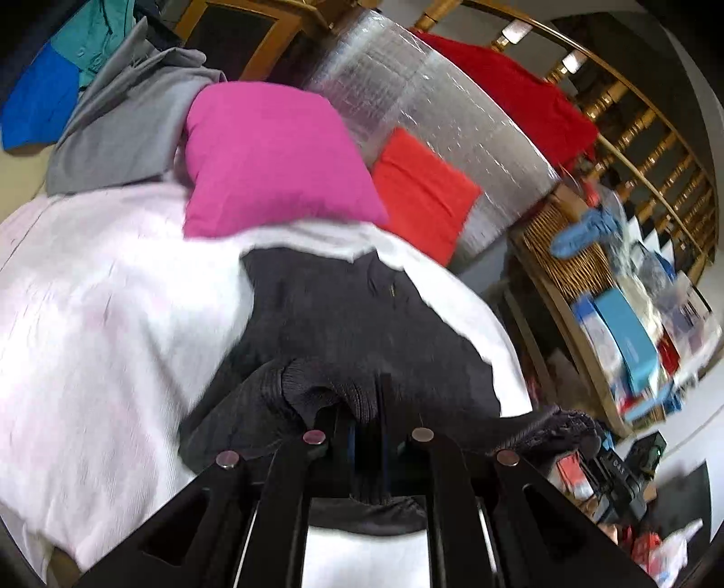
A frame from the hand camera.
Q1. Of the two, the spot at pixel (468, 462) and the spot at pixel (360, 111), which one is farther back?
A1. spot at pixel (360, 111)

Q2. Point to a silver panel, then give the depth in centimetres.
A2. (430, 104), 74 cm

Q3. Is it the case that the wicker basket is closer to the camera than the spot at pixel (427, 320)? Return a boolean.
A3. false

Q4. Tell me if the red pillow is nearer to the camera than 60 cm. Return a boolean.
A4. false

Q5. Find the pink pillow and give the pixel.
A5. (267, 158)

